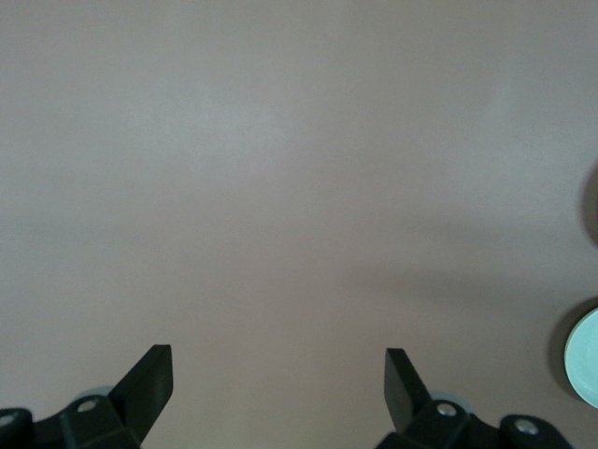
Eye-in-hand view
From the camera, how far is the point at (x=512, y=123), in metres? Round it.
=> 0.55 metres
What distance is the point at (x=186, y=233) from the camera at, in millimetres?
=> 623 millimetres
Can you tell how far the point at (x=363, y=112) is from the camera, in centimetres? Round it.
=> 57 centimetres
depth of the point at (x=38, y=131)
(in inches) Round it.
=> 24 inches
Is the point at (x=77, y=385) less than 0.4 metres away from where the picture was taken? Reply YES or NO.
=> NO
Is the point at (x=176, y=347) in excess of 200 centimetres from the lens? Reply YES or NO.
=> NO
